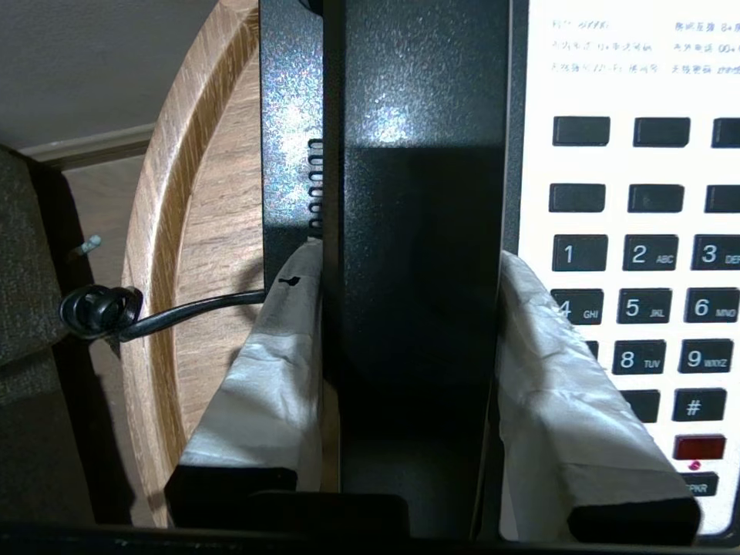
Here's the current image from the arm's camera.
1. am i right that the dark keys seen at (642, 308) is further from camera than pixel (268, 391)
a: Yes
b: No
a
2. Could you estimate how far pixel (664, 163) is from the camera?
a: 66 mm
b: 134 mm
b
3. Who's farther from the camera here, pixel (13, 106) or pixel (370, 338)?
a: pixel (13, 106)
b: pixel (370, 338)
a
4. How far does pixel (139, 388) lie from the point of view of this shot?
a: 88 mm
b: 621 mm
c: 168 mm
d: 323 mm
c
